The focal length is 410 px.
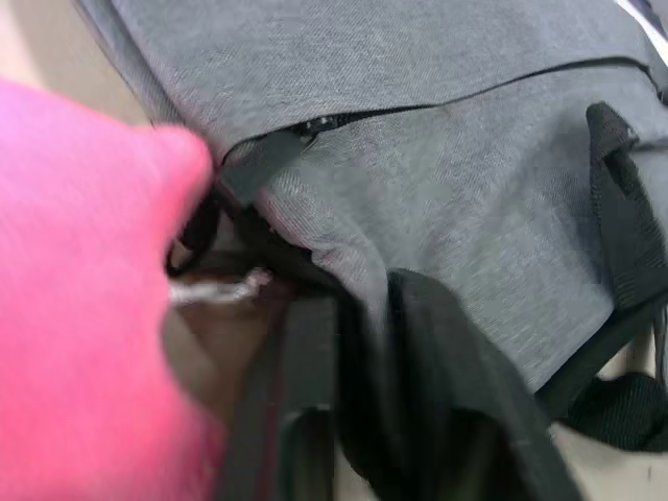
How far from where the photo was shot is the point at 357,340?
0.259 feet

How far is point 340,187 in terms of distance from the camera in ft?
0.303

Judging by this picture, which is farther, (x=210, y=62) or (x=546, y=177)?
(x=546, y=177)

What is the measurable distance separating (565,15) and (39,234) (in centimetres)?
19.3

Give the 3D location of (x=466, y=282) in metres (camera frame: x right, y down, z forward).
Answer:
(0.033, 0.008, 0.102)

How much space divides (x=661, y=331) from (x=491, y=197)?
0.084 m

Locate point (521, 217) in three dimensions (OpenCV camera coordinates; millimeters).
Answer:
(54, -9, 117)

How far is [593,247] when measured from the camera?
12.6 centimetres

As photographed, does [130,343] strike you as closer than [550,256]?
Yes

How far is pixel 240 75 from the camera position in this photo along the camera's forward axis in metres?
0.090

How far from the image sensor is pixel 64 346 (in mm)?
61

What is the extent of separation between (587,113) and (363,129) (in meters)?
0.089

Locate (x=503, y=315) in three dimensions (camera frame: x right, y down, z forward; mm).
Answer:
(43, 17, 104)

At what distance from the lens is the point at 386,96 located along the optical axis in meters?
0.104

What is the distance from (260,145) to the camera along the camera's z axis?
8.6cm

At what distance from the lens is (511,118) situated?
12.8 centimetres

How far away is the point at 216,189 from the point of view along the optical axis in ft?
0.279

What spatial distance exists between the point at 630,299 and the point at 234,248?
11.4cm

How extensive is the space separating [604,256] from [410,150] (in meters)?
0.071

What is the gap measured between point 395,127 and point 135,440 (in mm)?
88

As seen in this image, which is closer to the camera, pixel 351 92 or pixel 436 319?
pixel 436 319
